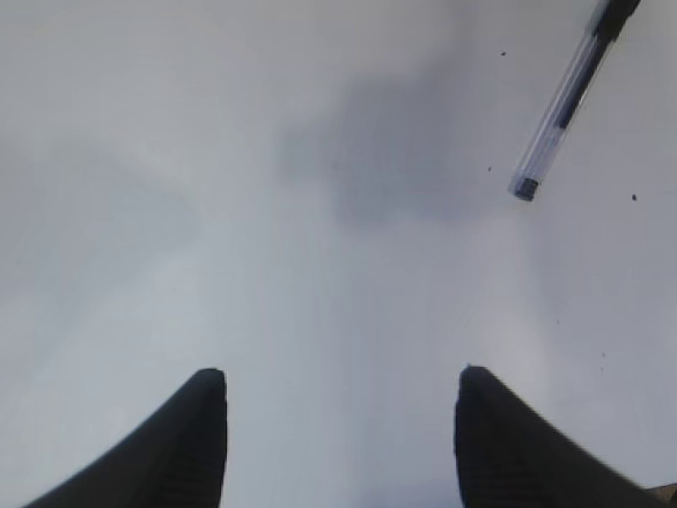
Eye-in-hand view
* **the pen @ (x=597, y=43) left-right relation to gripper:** Right.
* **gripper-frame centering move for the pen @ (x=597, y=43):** 4.7in to the right, then 2.8in up.
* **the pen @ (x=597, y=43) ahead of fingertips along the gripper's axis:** 7.3in.
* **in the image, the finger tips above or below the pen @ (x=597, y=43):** Below.
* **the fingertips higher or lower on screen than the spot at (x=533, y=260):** Lower.
